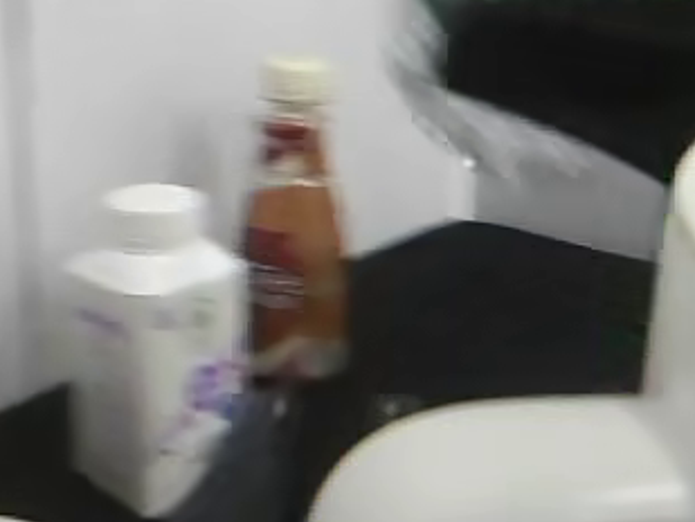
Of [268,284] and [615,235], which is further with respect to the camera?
[615,235]

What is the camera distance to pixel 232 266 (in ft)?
1.52

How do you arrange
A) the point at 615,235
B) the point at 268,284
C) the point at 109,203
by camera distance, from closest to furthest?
1. the point at 109,203
2. the point at 268,284
3. the point at 615,235

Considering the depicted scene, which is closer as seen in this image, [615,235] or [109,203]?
[109,203]

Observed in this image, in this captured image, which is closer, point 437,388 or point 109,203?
point 109,203

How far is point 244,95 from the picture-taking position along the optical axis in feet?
2.06

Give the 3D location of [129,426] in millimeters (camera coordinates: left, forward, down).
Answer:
(88, 450, 66)

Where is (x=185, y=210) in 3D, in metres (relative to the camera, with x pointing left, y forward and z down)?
(0.066, 0.446, -0.021)

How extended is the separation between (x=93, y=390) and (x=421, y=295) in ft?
0.94

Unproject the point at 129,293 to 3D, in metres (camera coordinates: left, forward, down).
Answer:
(0.085, 0.432, 0.013)

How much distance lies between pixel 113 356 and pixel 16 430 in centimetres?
10.1

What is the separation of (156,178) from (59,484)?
17.7cm

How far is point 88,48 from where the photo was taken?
1.733ft

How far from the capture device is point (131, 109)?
56.0 cm

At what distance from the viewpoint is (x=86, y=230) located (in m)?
0.55

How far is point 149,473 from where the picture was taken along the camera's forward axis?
0.45 metres

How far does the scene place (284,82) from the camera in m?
0.53

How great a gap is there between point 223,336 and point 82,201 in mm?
132

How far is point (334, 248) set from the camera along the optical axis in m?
0.56

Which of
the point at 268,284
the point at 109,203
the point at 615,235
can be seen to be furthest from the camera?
the point at 615,235

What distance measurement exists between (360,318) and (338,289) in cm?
9.7

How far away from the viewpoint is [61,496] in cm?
46.6

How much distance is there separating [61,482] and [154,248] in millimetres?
115
